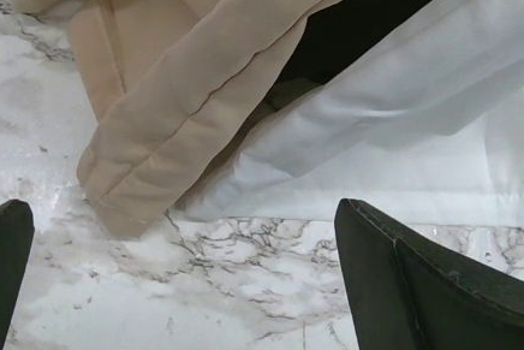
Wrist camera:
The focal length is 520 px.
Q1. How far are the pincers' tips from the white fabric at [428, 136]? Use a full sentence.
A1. The white fabric at [428, 136] lies roughly 257 mm from the fingertips.

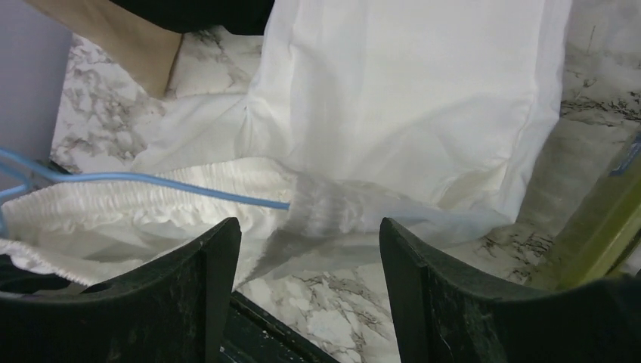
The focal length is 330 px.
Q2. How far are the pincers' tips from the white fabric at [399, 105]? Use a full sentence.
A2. The white fabric at [399, 105] lies roughly 189 mm from the fingertips.

